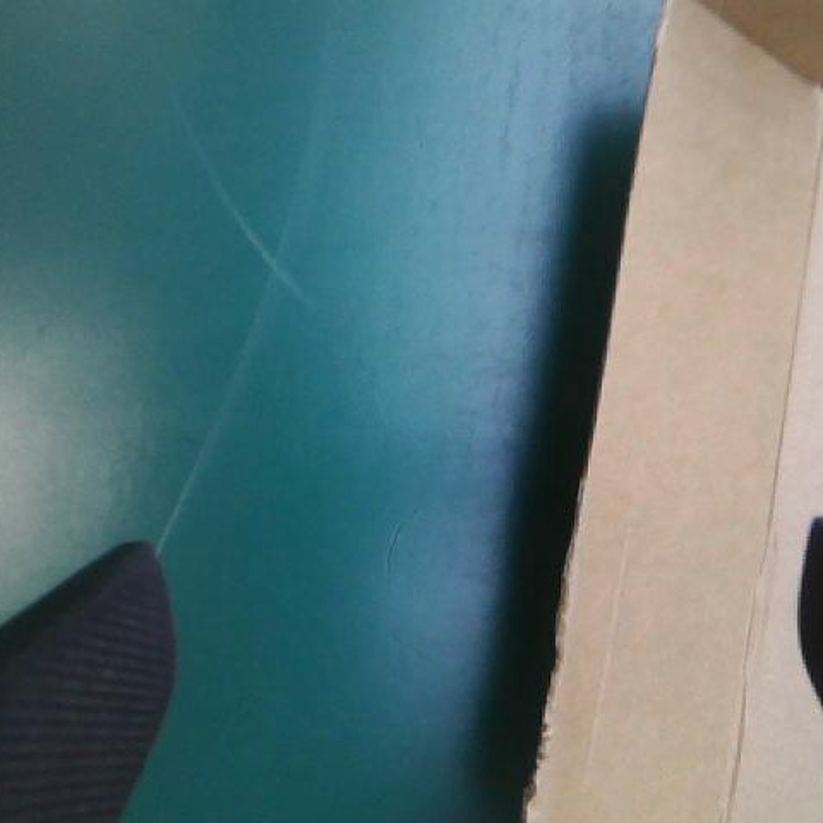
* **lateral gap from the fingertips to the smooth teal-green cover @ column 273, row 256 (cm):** left by 7.0
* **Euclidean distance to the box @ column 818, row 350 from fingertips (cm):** 24.4
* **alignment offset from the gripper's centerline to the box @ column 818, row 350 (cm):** right by 13.1; down by 3.6
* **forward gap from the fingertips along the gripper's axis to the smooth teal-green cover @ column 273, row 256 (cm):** 18.9
